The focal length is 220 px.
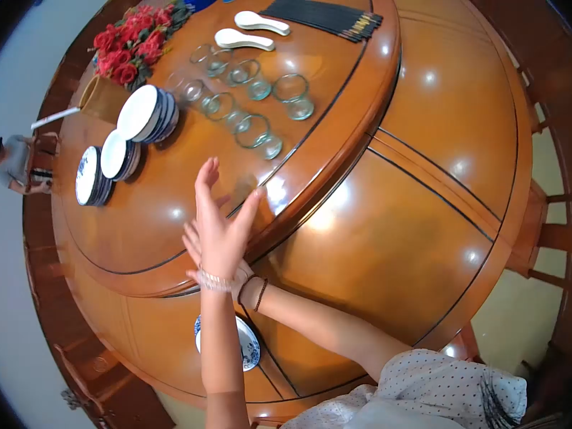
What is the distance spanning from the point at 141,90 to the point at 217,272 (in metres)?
0.376

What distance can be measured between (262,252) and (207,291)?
172 mm

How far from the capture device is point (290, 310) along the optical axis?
0.289 meters

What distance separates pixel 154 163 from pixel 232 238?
33.1 cm

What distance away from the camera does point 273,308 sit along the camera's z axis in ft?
0.969

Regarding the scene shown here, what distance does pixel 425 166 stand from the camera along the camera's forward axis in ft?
1.076

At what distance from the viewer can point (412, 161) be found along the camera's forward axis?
33.7 cm

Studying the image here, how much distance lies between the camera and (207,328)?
229 millimetres

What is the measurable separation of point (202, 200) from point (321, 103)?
0.788 feet

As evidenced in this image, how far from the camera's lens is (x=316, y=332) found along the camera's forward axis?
0.893ft

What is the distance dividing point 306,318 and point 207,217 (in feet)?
0.624

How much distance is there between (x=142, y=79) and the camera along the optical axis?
0.448 meters

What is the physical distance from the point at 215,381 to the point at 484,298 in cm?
52.0

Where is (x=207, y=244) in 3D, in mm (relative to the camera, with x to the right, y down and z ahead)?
(-83, 31, 219)

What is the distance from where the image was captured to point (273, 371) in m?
0.390

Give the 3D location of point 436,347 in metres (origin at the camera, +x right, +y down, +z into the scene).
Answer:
(0.314, 0.278, 0.315)

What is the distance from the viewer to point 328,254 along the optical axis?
1.241 feet

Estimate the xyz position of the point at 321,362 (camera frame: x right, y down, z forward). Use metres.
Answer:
(0.067, 0.289, 0.353)
